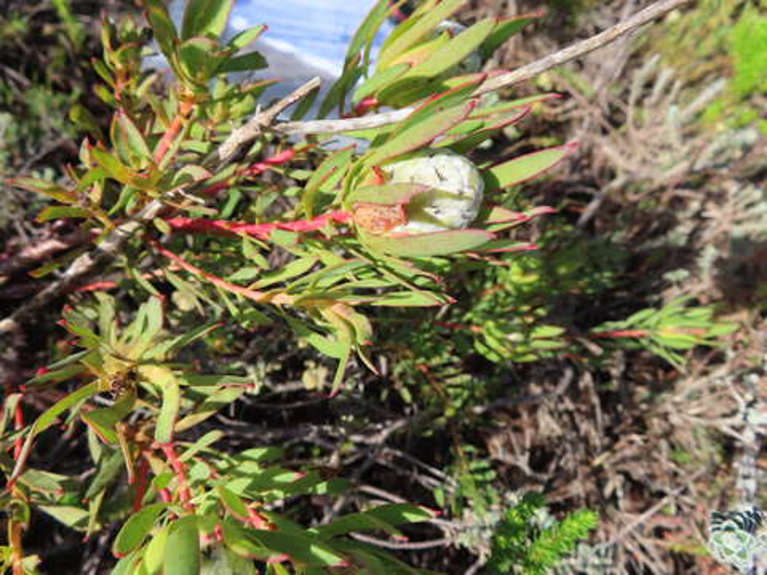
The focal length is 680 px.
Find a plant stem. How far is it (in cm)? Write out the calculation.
Location: (173, 131)
Endpoints: (155, 163), (190, 101)
Apparent span = √((190 − 155)² + (163 − 101)²) = 71 px
Physical span ≈ 2.9 cm
Distance from the camera = focal length × physical span / apparent span = 680 × 2.9 / 71 = 27.8 cm
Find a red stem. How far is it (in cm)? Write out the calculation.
Location: (254, 227)
Endpoints: (171, 227), (350, 219)
Apparent span = √((350 − 171)² + (227 − 219)²) = 179 px
Physical span ≈ 7.8 cm
Distance from the camera = focal length × physical span / apparent span = 680 × 7.8 / 179 = 29.6 cm
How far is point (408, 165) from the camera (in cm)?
22.2
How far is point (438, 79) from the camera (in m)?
0.245
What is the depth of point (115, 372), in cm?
26.3
